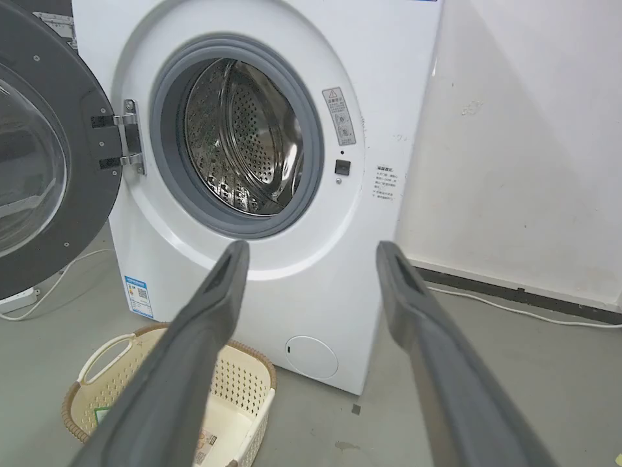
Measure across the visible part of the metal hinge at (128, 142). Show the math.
Physical size ~ 11.5 cm
Opposite edges: (123, 104), (132, 166)
Size in pixels = sqrt((132 - 123)**2 + (166 - 104)**2) = 63 px
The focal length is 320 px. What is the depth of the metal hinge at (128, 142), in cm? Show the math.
Depth = focal length * physical size / size in pixels = 320 * 11.5 / 63 = 58.4 cm
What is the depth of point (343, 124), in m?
0.458
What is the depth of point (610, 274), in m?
0.865
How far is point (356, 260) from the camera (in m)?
0.514
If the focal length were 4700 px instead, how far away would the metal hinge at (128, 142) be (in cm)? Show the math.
Depth = focal length * physical size / size in pixels = 4700 * 11.5 / 63 = 857.9 cm
